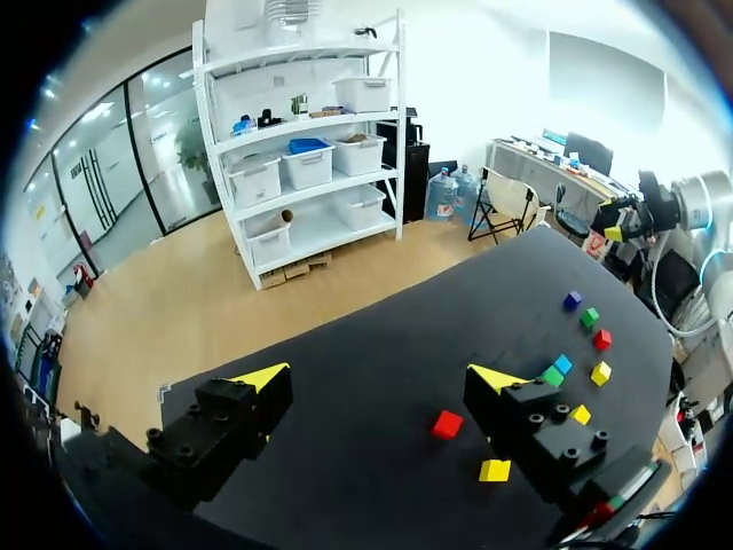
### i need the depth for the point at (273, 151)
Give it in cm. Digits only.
127.1

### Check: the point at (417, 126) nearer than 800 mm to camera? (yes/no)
no

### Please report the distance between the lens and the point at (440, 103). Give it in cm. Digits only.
169.4

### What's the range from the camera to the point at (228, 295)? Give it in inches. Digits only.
56.7

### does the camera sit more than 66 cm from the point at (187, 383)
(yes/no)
no

